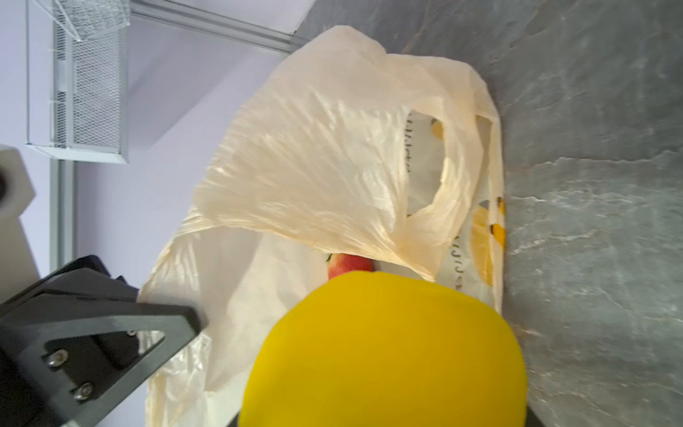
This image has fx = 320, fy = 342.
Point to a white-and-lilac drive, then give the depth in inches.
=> No white-and-lilac drive in this image
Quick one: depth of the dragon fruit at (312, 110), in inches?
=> No dragon fruit in view
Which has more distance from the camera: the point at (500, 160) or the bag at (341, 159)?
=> The point at (500, 160)
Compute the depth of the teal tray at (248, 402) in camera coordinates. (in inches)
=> Not found
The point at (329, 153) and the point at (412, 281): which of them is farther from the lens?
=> The point at (329, 153)
